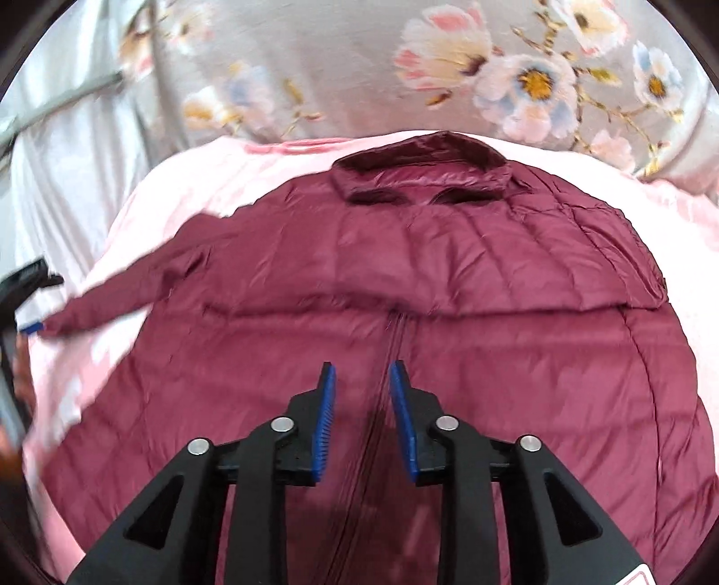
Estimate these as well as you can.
The picture puts the pink sheet near (188,180) at a depth of 0.451 meters.
Measured from the camera, the maroon quilted jacket near (450,278) is 0.199 meters away.
The distance from the camera to the surface at (408,447) is 0.072 meters.
The segment joining the maroon quilted jacket near (450,278) and the pink sheet near (188,180) has a length of 0.541 meters.
Seen from the camera, the surface at (173,137) lies at a depth of 0.518 meters.
Relative to the camera, the surface at (131,393) sits at a depth of 0.162 meters.
Of the surface at (548,188) and the surface at (549,319), the one in front from the camera's view is the surface at (549,319).
In camera coordinates, the surface at (301,495) has a depth of 0.108 meters.
